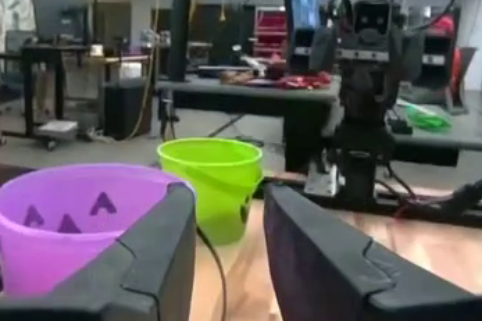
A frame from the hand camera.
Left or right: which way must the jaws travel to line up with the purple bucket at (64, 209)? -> left
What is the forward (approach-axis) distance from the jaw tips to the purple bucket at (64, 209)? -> 30.6 cm
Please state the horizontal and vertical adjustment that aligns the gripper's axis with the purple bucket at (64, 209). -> left 14.0 cm, down 18.3 cm
